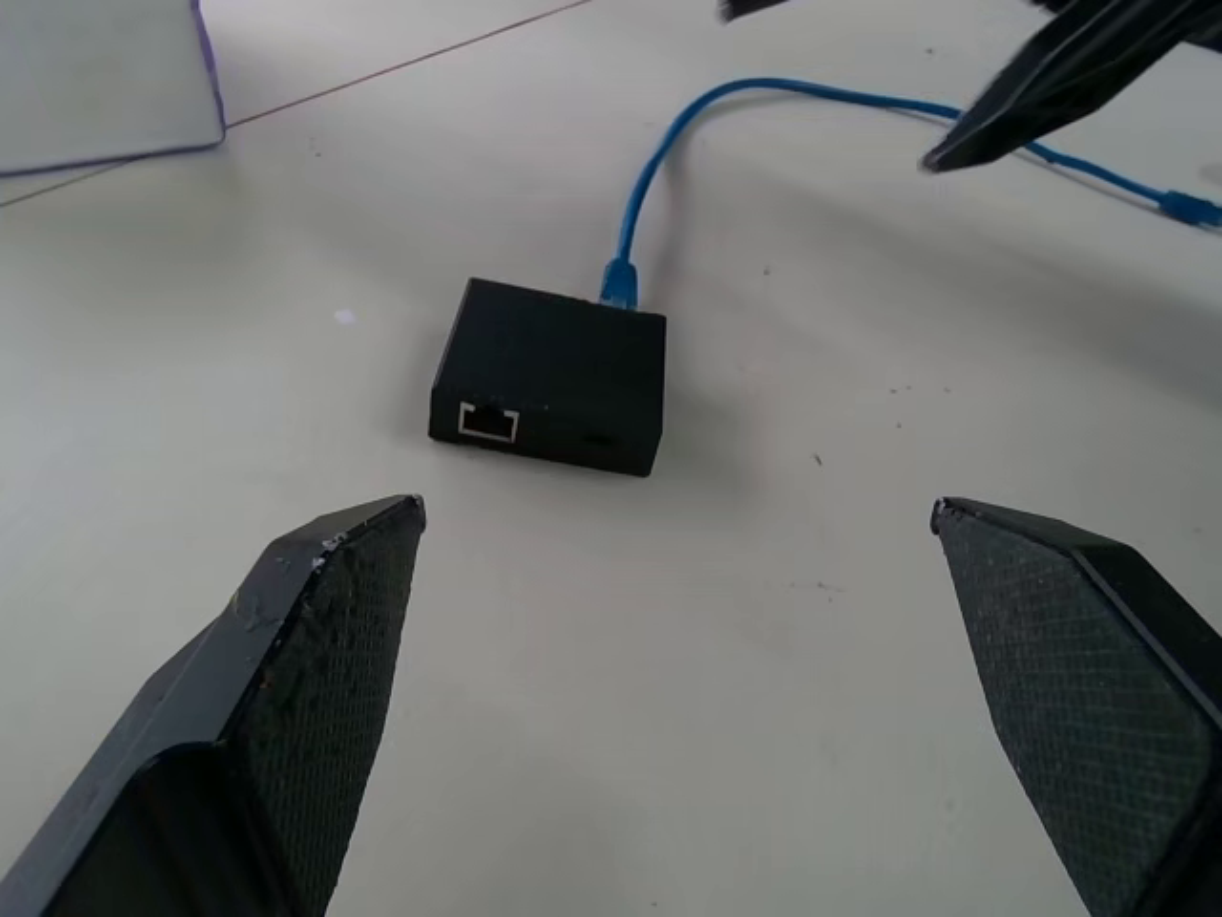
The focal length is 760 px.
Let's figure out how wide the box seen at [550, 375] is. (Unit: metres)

0.054 metres

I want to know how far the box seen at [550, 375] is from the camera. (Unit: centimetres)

18.4 centimetres

